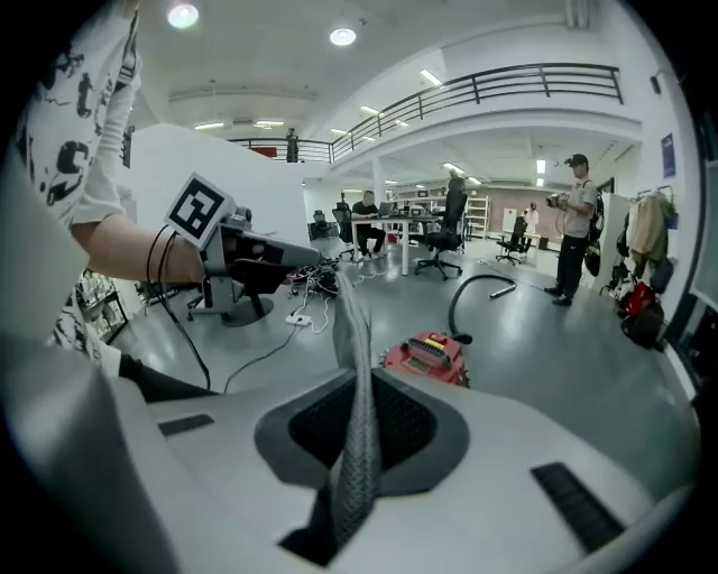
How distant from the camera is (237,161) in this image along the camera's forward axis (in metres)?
2.539

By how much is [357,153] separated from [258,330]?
214.39 inches

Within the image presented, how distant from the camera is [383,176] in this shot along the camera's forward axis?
426.7cm

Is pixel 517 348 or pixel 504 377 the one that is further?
pixel 517 348

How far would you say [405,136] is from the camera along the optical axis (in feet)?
10.271

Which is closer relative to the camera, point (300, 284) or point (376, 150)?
point (300, 284)

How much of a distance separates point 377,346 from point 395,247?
11.190ft

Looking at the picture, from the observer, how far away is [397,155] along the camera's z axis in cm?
393.0

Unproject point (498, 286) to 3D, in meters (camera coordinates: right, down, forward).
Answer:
(1.622, 0.029, 1.748)

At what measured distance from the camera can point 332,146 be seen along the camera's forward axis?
540.1 centimetres

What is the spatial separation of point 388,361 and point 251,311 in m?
1.686

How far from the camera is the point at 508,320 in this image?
1.164m

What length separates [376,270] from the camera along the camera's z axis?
2.509 meters

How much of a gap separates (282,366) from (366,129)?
6.320m

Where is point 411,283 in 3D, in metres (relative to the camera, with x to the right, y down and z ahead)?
(0.552, -0.012, 2.003)

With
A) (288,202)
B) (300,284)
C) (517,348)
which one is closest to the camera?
(517,348)

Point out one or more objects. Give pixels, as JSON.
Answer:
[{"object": "mesh fabric", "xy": [357, 338]}]

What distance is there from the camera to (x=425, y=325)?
123.7 cm
